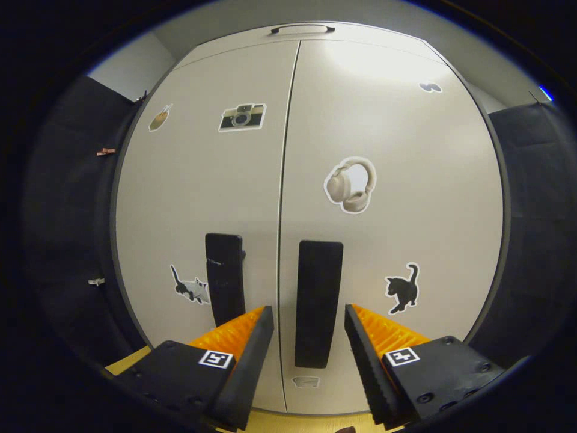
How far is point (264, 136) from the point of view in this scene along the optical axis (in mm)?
170

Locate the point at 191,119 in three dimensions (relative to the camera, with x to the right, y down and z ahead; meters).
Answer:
(-0.144, -0.161, 0.187)

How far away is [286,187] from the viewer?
16.5 centimetres

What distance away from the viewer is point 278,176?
165 mm

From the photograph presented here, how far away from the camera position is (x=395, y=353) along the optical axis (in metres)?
0.048

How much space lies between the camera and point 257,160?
16.8 cm

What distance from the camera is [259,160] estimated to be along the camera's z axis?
0.552 ft

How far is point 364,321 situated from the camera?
0.096 metres

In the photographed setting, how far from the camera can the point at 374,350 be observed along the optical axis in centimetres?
5.9

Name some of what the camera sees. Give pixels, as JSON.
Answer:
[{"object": "cat sticker", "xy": [401, 289]}]
